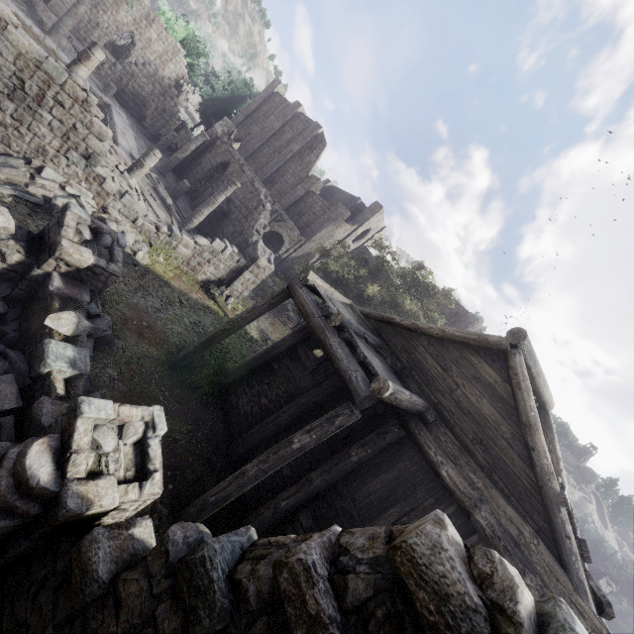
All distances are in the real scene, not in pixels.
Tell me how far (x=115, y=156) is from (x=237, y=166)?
388 inches

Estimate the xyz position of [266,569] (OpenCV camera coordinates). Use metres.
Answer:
(-0.46, 2.34, 2.95)

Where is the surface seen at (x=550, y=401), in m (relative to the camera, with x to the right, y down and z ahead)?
(7.38, 2.68, 10.03)

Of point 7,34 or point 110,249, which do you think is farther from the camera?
point 7,34

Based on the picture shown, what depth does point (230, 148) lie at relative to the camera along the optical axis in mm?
23547

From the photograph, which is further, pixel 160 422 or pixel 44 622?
pixel 160 422

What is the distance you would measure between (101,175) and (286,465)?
11.8 m

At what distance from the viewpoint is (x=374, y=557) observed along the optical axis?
8.96 ft

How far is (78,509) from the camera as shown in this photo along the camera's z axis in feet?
12.3

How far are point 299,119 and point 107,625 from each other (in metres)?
42.7

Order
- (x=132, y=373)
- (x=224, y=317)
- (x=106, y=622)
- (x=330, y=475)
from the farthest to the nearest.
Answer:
(x=224, y=317)
(x=132, y=373)
(x=330, y=475)
(x=106, y=622)

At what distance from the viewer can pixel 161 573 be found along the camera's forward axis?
3238mm

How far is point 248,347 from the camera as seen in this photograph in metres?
16.0

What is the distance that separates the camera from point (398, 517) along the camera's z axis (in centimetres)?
699

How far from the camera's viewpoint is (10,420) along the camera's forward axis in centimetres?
491

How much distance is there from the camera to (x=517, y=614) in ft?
6.85

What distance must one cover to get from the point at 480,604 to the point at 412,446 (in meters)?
5.85

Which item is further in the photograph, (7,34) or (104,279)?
(7,34)

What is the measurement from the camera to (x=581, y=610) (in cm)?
522

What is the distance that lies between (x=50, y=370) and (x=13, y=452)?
6.22 ft

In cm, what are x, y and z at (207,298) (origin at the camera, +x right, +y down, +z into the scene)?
(-546, -91, 1582)

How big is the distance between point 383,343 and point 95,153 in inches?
458

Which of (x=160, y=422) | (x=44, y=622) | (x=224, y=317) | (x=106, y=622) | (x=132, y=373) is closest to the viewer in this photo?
(x=106, y=622)
